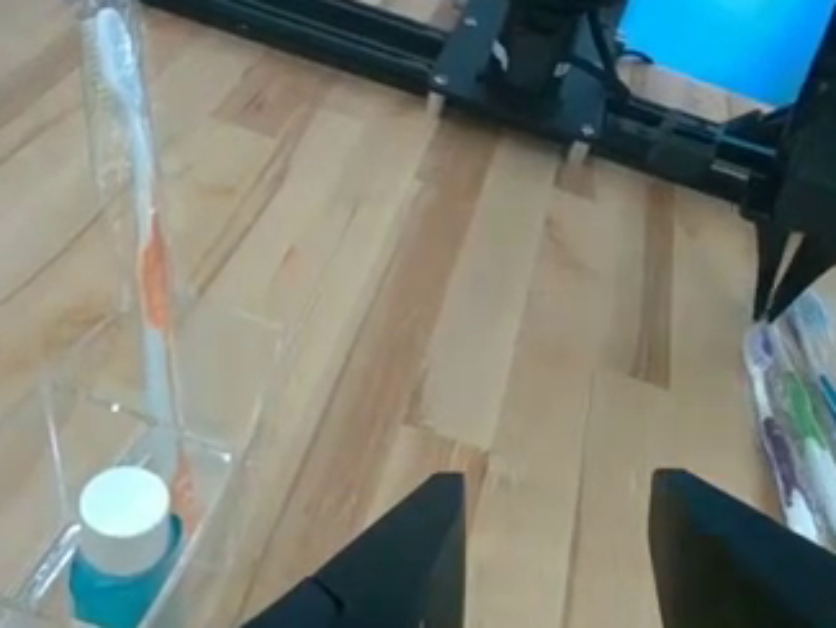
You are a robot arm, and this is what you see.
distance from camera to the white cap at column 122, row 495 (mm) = 221
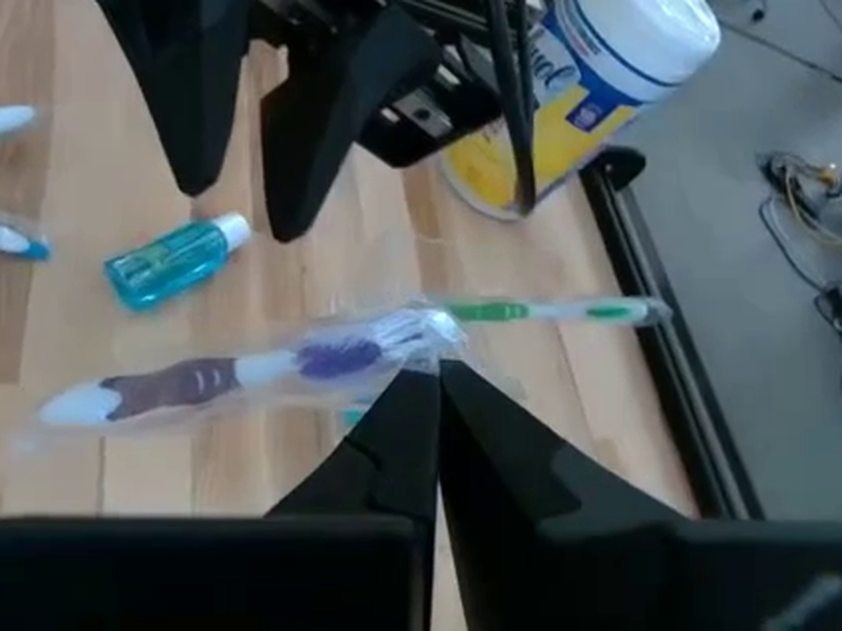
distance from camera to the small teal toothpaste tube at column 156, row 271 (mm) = 372
